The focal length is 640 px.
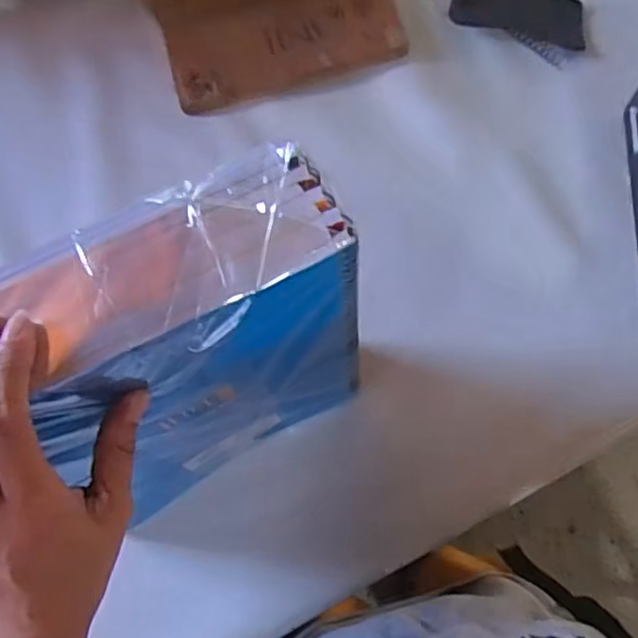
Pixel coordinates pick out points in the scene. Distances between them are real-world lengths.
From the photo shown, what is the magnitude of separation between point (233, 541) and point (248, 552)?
0.014m

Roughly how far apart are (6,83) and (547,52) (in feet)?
1.579

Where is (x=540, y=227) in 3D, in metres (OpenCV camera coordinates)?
(0.179, -0.072, 0.522)

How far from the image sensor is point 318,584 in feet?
1.551

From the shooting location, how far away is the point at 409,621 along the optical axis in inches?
15.47

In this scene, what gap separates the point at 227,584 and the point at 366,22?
47.8 cm

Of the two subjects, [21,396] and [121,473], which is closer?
[21,396]

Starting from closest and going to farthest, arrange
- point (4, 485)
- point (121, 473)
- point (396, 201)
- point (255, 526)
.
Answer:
point (4, 485) < point (121, 473) < point (255, 526) < point (396, 201)

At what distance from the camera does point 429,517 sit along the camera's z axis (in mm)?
481

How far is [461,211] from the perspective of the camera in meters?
0.529

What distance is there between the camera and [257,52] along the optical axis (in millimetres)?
575

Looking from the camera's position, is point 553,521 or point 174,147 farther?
point 553,521

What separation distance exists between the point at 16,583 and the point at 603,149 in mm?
524

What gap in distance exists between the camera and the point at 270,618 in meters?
0.465

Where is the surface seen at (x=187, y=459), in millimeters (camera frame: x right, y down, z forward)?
(-89, 96, 431)

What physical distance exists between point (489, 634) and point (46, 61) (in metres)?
0.583

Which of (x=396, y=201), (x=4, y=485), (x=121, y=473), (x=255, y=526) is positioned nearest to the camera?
(x=4, y=485)

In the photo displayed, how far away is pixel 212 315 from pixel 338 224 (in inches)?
2.49

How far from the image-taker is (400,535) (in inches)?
18.90

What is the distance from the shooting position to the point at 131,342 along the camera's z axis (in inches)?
9.98

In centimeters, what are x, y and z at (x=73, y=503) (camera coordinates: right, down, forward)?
(-10.0, 7.7, 26.1)

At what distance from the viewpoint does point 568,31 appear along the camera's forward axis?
0.581 m

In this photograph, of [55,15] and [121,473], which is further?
[55,15]
